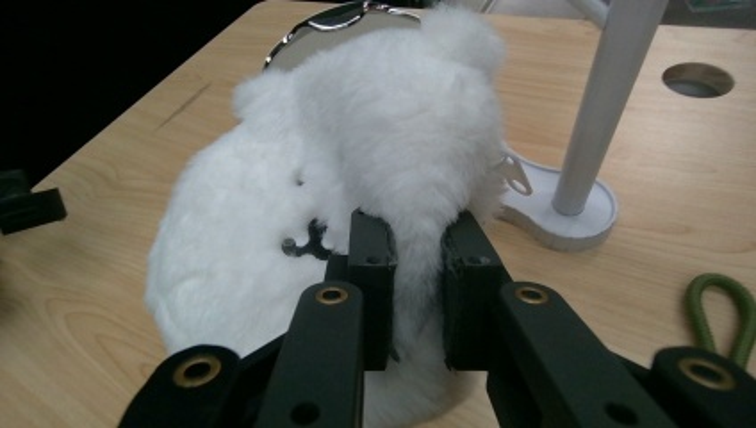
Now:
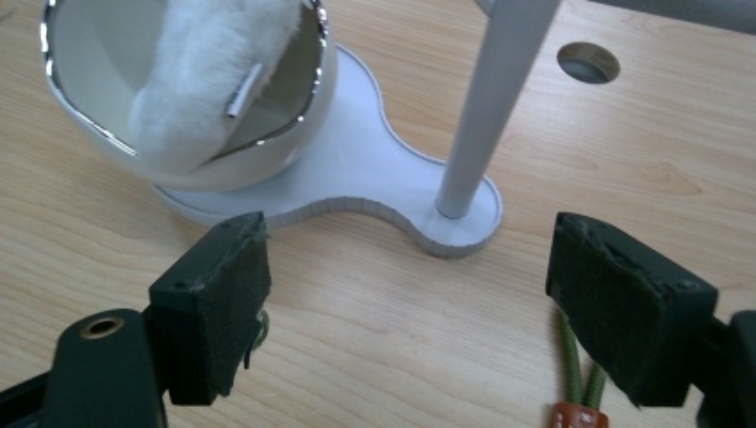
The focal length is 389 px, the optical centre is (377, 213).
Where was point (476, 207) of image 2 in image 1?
[592, 206]
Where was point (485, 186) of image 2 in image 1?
[599, 189]
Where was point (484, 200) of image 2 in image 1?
[599, 201]
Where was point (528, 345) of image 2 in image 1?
[655, 327]
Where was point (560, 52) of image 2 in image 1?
[666, 74]
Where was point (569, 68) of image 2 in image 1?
[676, 87]
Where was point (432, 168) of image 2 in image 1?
[547, 175]
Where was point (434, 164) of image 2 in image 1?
[549, 172]
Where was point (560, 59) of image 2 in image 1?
[666, 80]
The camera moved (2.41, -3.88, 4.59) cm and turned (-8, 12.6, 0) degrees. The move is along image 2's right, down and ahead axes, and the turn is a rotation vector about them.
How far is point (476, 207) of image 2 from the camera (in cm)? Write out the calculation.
Same point in image 1: (592, 206)
Lens distortion: small
Corrected for the turn = (592, 206) rotated by (8, -12.6, 0) degrees = (493, 154)
Disparity in y = 154 − 207 = -53 px
Pixels from centre = 154 − 213 = -59 px
Depth = (focal length × move down − pixels from centre × move ahead) ÷ disparity = (389 × (-3.88) − (-59) × 4.59) ÷ (-53) = (-1509.32 − (-270.81)) ÷ (-53) = -1238.51 ÷ (-53) = 23.4 cm
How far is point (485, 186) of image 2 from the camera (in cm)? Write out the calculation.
Same point in image 1: (599, 189)
Lens distortion: small
Corrected for the turn = (599, 189) rotated by (8, -12.6, 0) degrees = (499, 138)
Disparity in y = 138 − 186 = -48 px
Pixels from centre = 138 − 213 = -75 px
Depth = (focal length × move down − pixels from centre × move ahead) ÷ disparity = (389 × (-3.88) − (-75) × 4.59) ÷ (-48) = (-1509.32 − (-344.25)) ÷ (-48) = -1165.07 ÷ (-48) = 24.3 cm
